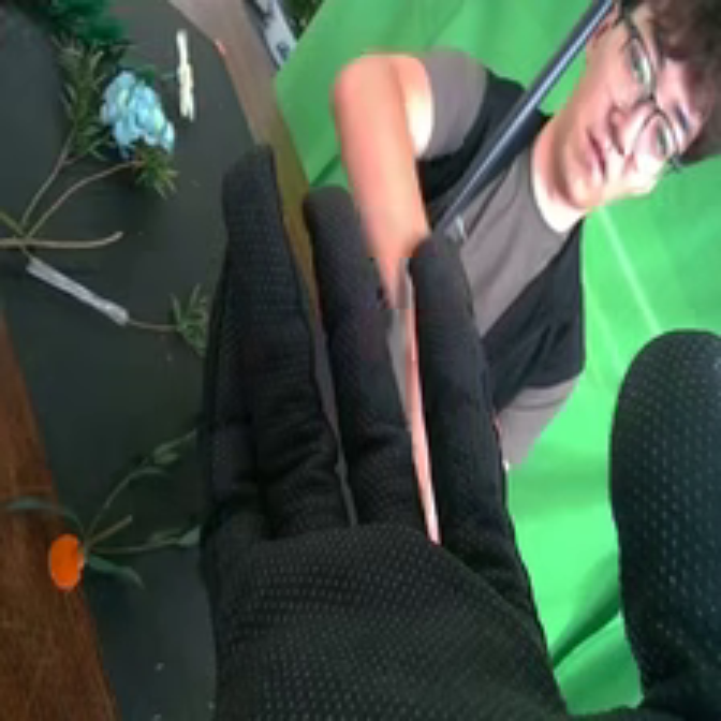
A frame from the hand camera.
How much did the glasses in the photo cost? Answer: The photo can't show what the glasses cost, so I can't tell.
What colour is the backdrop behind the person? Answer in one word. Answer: Green
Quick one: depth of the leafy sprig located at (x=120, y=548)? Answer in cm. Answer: 17 cm
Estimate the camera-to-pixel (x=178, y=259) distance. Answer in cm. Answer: 26 cm
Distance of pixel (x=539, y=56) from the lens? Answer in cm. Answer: 124 cm
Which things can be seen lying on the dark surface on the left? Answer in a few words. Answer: Leafy sprigs, blue flower, orange item, pale strips
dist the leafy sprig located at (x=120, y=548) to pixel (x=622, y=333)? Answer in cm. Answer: 146 cm
